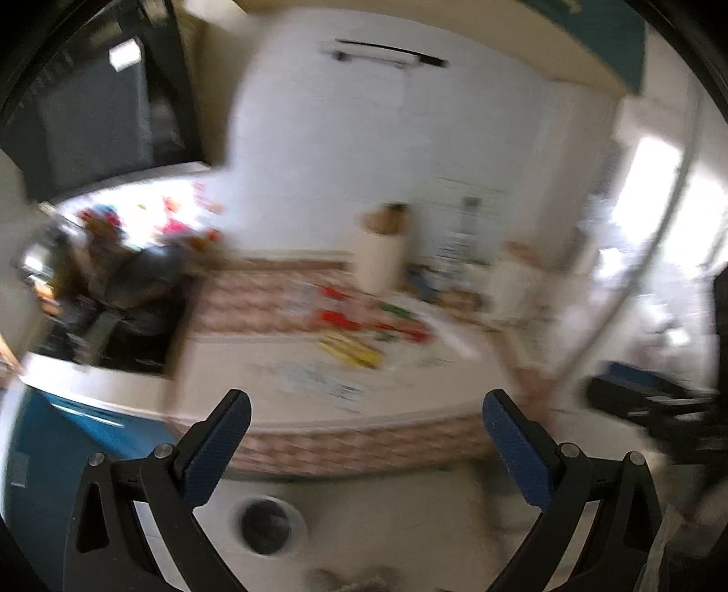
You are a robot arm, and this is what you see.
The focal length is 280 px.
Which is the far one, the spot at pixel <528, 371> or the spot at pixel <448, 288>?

the spot at pixel <448, 288>

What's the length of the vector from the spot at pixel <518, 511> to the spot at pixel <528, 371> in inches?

27.2 inches

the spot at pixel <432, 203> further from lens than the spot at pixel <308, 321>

yes

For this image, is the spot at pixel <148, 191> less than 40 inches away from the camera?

yes

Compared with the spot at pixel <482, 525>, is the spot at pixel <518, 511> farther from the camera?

no

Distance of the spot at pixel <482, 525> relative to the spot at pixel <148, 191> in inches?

73.5 inches

